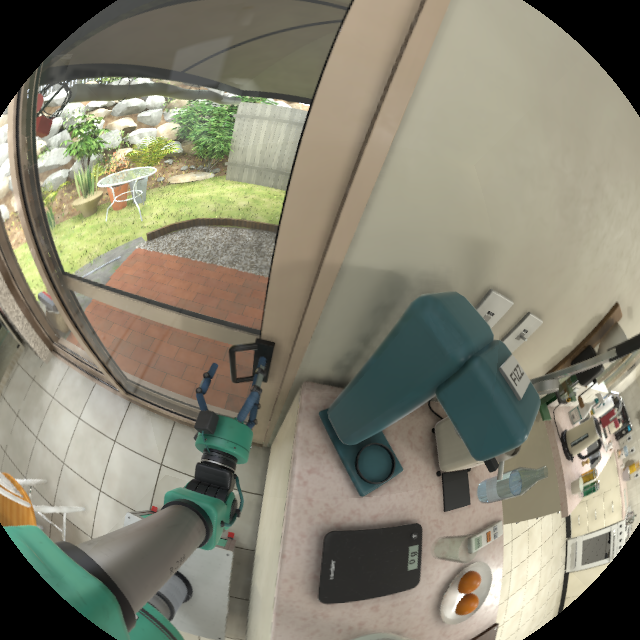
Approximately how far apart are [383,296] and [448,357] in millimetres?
161

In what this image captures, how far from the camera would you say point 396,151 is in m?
0.19

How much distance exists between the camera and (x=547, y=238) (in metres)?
0.21

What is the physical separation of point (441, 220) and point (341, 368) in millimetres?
351

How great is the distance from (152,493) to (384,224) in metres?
1.51

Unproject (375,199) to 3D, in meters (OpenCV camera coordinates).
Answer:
(0.064, -0.140, 0.235)

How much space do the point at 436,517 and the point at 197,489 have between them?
0.51 metres

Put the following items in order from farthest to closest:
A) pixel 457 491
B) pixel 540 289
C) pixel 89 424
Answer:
pixel 89 424 > pixel 457 491 > pixel 540 289

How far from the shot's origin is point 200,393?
40.1 centimetres

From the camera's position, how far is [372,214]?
0.25m

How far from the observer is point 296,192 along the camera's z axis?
24.2cm

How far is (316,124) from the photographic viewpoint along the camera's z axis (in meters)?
0.18

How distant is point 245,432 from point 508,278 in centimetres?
51.5

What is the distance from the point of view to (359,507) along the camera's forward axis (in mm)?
342

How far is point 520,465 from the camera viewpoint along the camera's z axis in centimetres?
70.7

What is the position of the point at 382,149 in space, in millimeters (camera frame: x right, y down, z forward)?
(66, -180, 188)

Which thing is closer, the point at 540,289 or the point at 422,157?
the point at 422,157

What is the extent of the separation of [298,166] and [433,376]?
0.898ft

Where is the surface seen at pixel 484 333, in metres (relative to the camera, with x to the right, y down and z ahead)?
(0.183, 0.015, 0.208)

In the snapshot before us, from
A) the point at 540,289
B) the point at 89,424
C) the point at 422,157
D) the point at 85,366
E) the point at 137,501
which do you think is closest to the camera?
the point at 422,157

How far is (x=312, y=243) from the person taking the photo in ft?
0.95

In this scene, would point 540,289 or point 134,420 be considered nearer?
point 540,289

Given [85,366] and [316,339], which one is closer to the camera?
[316,339]
